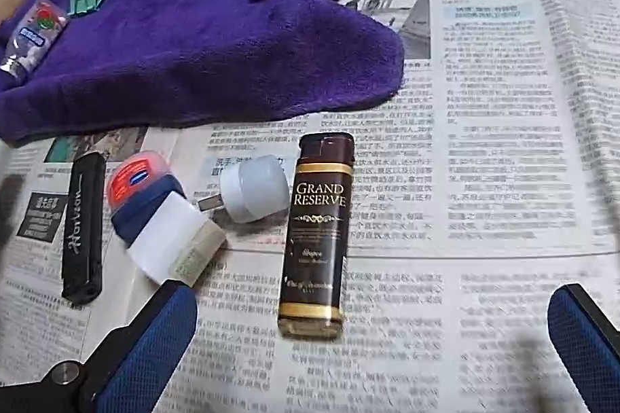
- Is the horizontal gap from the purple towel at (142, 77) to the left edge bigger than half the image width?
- no
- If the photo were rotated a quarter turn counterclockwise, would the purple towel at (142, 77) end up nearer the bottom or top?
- bottom
